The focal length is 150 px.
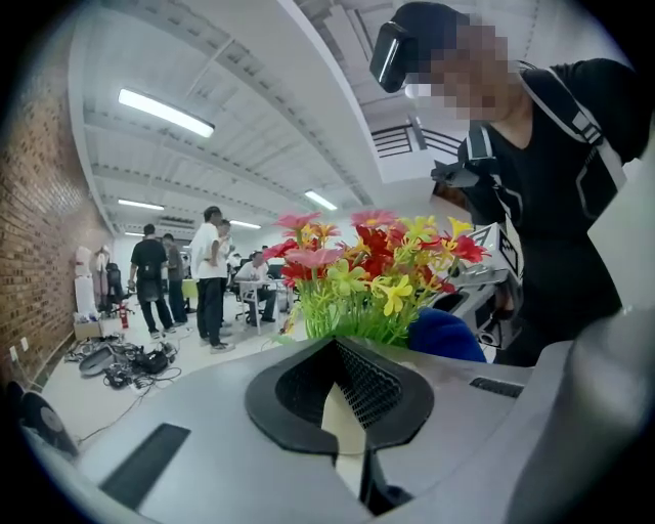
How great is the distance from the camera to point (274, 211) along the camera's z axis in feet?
17.641

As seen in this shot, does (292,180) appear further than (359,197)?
No

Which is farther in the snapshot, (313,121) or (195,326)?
(195,326)

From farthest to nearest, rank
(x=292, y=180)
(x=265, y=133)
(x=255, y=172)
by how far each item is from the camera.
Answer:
(x=292, y=180) → (x=255, y=172) → (x=265, y=133)

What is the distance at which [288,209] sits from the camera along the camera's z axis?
5121 mm

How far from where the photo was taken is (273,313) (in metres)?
3.195

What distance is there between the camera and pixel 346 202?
15.346ft

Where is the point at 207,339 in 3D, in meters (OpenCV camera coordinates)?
(-1.693, 1.094, 1.634)

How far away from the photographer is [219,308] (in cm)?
153.7

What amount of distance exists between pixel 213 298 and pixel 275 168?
2.764 metres

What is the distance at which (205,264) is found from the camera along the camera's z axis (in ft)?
4.788

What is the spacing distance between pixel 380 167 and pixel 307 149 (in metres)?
1.450

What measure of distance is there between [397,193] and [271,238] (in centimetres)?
424.3

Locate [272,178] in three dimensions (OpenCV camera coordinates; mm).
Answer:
(-1399, -1914, 3308)

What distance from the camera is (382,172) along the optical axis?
286.0 cm

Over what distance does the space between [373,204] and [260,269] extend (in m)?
3.702

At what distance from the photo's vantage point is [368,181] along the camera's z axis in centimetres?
281.0
